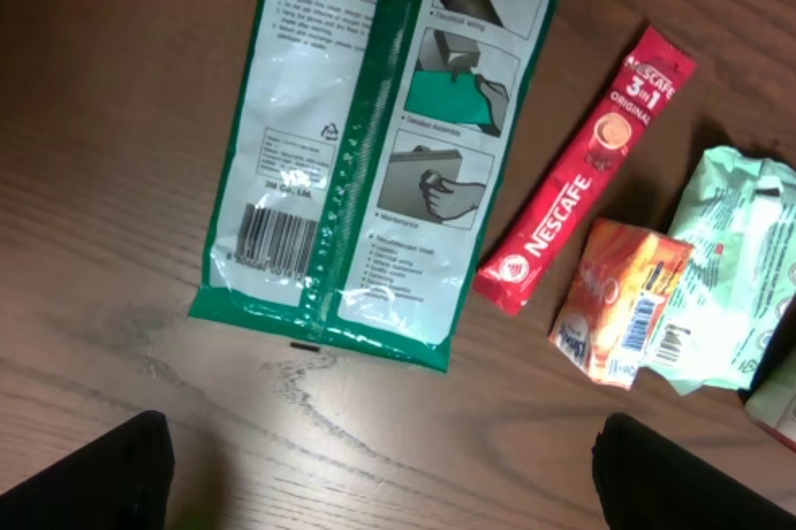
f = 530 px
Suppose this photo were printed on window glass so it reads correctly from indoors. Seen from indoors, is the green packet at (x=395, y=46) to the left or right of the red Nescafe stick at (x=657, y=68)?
left
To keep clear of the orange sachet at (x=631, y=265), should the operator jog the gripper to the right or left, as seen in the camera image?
left
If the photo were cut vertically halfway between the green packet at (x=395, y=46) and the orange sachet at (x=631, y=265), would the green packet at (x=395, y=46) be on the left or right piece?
left
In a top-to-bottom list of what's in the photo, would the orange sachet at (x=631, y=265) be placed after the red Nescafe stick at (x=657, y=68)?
yes
